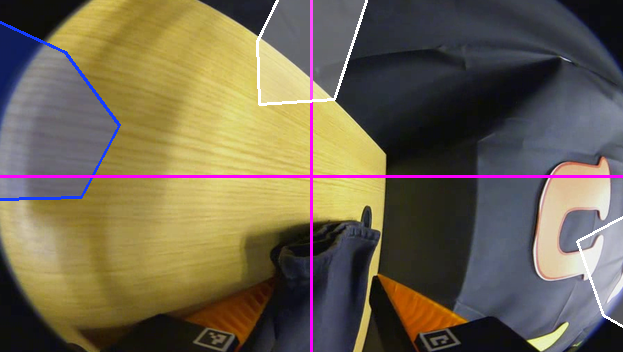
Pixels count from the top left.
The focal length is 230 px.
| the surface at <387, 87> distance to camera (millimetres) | 448 |
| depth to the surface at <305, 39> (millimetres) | 401 |
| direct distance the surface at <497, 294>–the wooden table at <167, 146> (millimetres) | 526 |
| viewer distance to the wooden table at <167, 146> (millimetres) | 89 |
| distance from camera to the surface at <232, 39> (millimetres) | 112 |
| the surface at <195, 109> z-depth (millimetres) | 101 |
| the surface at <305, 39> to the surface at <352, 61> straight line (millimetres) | 120 |
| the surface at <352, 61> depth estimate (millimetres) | 429 |
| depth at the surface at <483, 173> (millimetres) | 315 |
